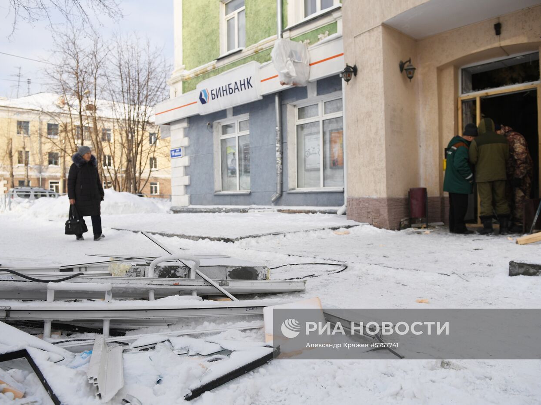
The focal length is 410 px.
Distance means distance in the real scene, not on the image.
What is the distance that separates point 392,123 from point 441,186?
1.71 meters

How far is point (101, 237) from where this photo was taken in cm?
747

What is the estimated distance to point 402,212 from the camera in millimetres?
7816

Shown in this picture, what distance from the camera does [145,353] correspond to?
83.4 inches

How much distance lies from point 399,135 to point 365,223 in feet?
5.91

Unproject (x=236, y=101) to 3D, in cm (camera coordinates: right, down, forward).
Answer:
(-95, -282, 1144)

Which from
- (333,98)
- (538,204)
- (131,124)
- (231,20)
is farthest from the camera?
(131,124)

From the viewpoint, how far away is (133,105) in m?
20.4

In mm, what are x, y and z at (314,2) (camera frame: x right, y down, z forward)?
(1091, -4948, 10110)

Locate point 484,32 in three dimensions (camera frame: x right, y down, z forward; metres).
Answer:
(3.84, -3.06, 7.34)

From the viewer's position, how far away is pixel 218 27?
12.7 meters

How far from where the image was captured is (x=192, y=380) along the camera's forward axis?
1838mm

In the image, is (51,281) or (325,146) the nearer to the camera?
(51,281)

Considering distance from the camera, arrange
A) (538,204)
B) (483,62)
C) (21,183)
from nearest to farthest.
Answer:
1. (538,204)
2. (483,62)
3. (21,183)

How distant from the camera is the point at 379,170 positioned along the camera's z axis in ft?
24.8

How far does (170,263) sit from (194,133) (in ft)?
34.8

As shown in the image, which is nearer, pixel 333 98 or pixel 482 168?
pixel 482 168

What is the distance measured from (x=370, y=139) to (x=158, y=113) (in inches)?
364

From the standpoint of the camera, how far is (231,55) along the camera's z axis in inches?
480

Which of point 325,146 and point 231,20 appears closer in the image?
point 325,146

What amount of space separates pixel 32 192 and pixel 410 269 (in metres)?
19.0

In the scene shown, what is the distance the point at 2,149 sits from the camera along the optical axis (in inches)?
1456

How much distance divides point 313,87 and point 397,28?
8.12ft
